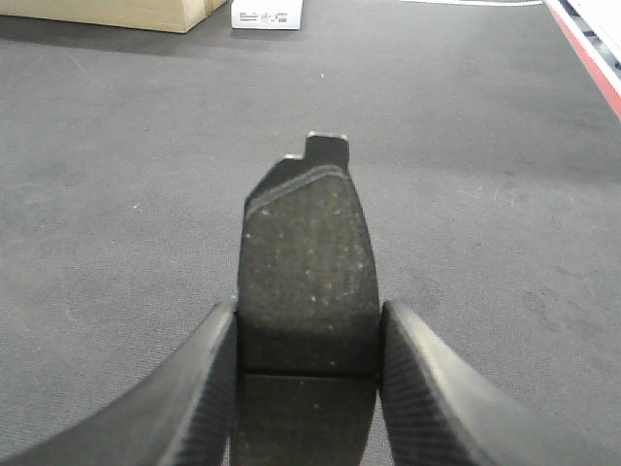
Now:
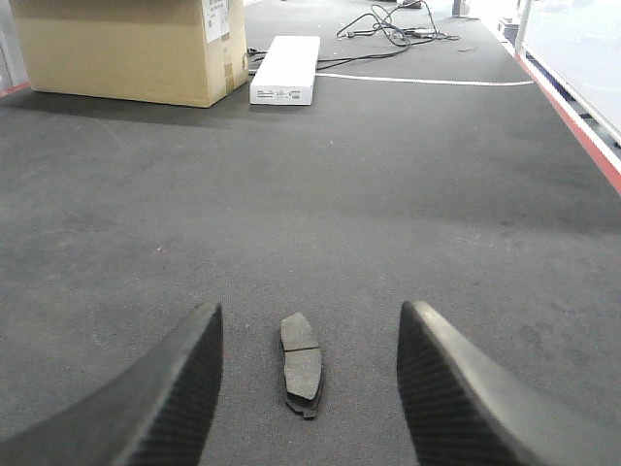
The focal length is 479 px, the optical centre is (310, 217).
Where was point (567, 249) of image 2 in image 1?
[574, 202]
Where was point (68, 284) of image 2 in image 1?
[36, 250]
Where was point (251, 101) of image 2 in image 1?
[233, 25]
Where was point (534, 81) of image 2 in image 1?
[542, 1]
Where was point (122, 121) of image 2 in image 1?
[90, 51]
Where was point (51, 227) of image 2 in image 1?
[15, 181]
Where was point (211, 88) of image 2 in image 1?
[187, 10]
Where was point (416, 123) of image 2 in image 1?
[415, 52]
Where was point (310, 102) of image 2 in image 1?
[298, 26]
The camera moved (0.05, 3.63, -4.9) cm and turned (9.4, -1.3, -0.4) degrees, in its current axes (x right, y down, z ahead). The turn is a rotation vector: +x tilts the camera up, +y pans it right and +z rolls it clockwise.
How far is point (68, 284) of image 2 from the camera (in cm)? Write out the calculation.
In image 1: (36, 250)
Lens distortion: small
With the camera's turn undone = (36, 250) rotated by (-9.4, 1.3, 0.4) degrees = (43, 328)
Parallax in y = 328 - 284 = 44 px
Pixels from centre = 328 - 217 = 111 px
Depth = (focal length * move down - pixels from centre * move ahead) / parallax = (479 * 3.63 - 111 * (-4.9)) / 44 = (1738.77 - (-543.9)) / 44 = 2282.67 / 44 = 51.9 cm
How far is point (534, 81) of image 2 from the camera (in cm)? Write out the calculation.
In image 1: (542, 1)
Lens distortion: small
With the camera's turn undone = (542, 1) rotated by (-9.4, 1.3, 0.4) degrees = (543, 90)
Parallax in x = 543 - 534 = 9 px, too small to triangulate
Depth by eye ~ 124.4 cm
